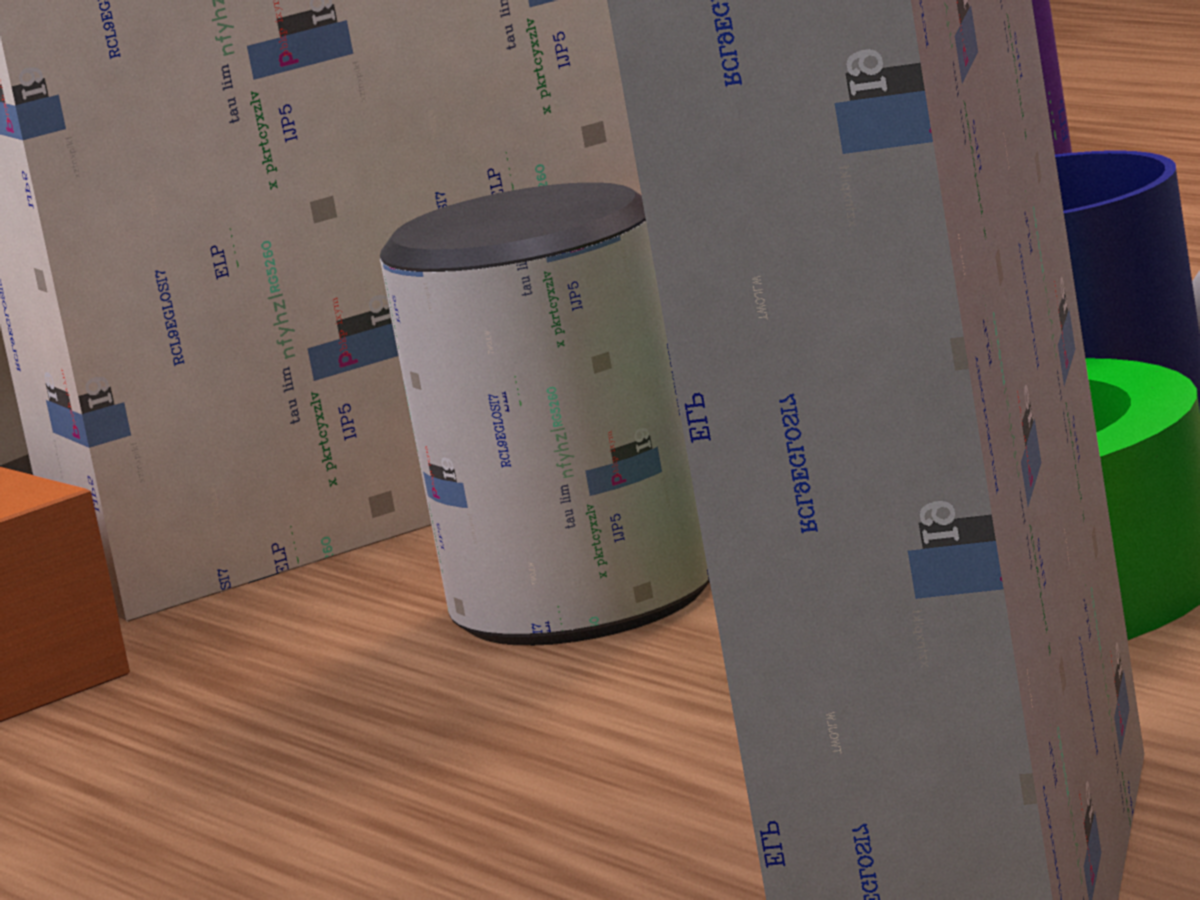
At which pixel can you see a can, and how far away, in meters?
(545, 413), 1.102 meters

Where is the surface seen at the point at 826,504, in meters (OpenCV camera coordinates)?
(0.041, 0.010, 0.774)

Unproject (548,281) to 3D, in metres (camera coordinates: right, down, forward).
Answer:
(-0.013, -0.044, 1.093)

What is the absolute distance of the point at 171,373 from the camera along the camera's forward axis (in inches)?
47.56

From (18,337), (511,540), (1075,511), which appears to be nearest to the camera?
(1075,511)

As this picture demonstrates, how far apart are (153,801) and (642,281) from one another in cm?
18.8

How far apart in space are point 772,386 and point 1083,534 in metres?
0.152

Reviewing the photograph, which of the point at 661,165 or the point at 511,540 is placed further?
the point at 511,540

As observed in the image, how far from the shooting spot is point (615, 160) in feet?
4.149

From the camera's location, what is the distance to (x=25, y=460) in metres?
1.364

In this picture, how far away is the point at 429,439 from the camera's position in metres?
1.122

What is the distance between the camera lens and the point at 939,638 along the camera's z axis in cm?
77.7

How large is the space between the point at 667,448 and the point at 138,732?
6.24 inches

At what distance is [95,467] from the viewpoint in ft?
3.942

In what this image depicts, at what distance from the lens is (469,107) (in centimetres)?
123.9

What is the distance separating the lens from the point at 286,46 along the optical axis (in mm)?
1209

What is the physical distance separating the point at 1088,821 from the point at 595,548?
0.282 meters

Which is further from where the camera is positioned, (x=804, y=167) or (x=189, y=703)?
(x=189, y=703)
